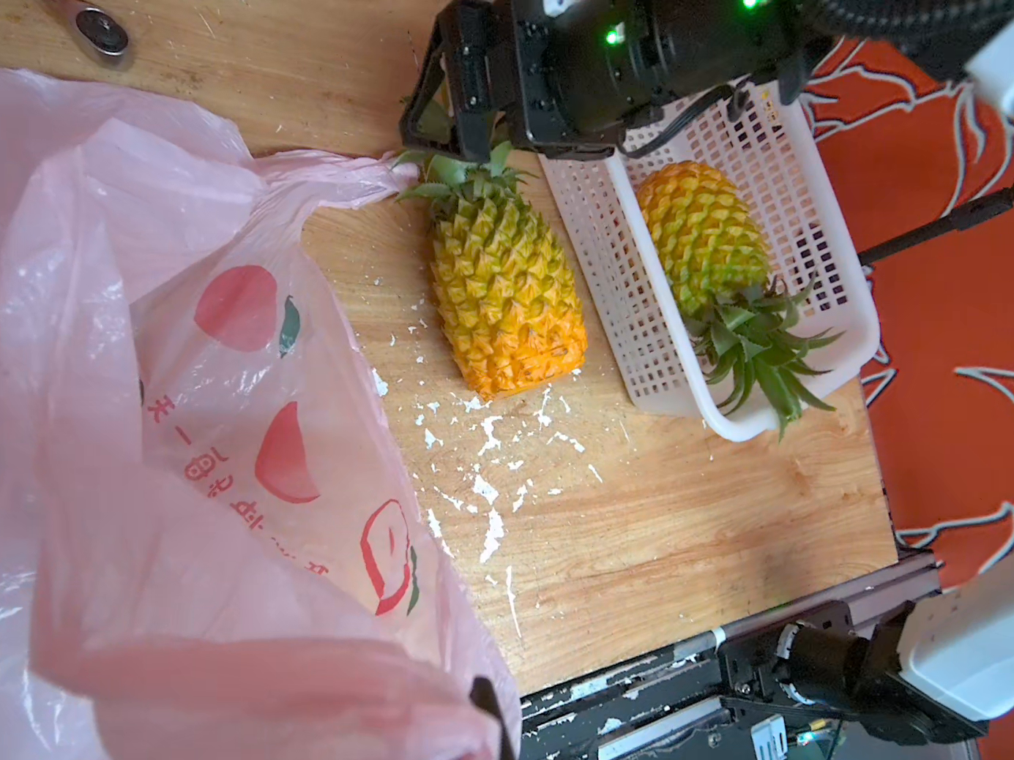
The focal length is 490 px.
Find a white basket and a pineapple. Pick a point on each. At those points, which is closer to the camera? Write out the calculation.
White basket: pixel (761, 151), depth ≈ 50.4 cm
Pineapple: pixel (737, 306), depth ≈ 37.1 cm
Compare the depths: 37.1 < 50.4
Closer: pineapple
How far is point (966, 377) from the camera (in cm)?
60.3
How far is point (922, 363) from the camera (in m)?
0.637
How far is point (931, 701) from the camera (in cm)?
35.9
